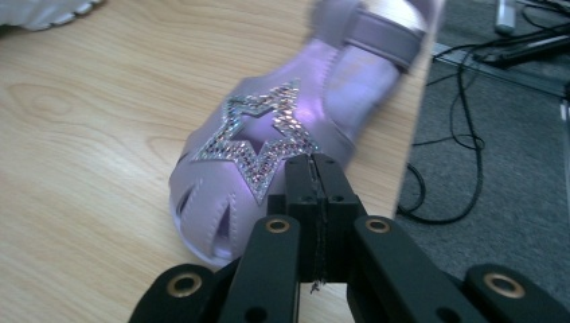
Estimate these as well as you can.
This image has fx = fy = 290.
Which one's further back, the point at [401, 108] or the point at [14, 298]? point at [401, 108]
Quick check: how far is the point at [34, 214] from the point at [401, 108], in cm? Just the number. 20.9
Is the point at [452, 152] more than 70 cm from where the picture was taken? Yep
What's the front-to-back distance from the point at [34, 214] to the point at [79, 34], relative to the camera, in cm? Just the number. 6.6
Please verify whether the lens is less than 9 cm from the point at [35, 108]. Nope
Estimate the camera's range to the point at [477, 148]. Give it in cm. Just the number. 94.3
